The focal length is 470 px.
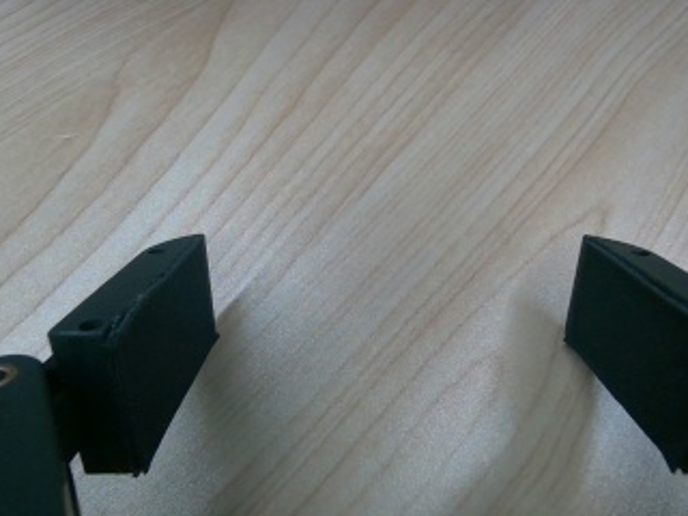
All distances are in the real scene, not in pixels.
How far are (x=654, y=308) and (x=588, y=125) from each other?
7.6cm

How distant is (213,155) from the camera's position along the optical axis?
125 mm

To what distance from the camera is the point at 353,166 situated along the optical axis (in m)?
0.12

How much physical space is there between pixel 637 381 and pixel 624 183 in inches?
2.54

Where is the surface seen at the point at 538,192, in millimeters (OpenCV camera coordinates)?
(50, -17, 117)

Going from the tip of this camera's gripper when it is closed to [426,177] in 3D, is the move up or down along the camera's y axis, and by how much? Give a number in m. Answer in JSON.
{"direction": "up", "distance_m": 0.023}

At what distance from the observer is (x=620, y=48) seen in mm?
140

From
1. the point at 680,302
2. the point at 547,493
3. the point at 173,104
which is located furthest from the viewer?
the point at 173,104

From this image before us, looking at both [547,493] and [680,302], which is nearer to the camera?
[680,302]

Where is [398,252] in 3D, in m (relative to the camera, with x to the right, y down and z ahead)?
(0.013, -0.001, 0.111)

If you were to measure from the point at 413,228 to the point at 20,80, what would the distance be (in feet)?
0.41

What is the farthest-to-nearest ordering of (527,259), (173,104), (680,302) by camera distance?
(173,104), (527,259), (680,302)

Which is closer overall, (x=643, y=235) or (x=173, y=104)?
(x=643, y=235)

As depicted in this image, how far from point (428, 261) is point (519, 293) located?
22 mm

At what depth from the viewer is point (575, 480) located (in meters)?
0.09

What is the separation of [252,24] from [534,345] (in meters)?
0.13

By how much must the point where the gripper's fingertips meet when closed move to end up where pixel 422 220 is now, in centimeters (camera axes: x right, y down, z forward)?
(0.7, -1.1, 0.3)

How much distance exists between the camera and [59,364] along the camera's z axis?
0.06 meters

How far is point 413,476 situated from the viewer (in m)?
0.09

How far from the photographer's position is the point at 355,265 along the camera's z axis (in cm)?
11.0

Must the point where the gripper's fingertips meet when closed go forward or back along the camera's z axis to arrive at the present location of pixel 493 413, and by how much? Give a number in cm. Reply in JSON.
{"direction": "back", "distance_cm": 1.7}

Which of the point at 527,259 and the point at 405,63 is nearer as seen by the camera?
the point at 527,259

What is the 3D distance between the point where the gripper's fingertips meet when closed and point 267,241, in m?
0.03

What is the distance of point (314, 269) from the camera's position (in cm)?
10.9

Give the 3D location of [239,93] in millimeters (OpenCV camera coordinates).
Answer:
(-30, -47, 135)

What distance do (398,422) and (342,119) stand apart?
81 mm

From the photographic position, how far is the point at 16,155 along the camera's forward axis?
12.7cm
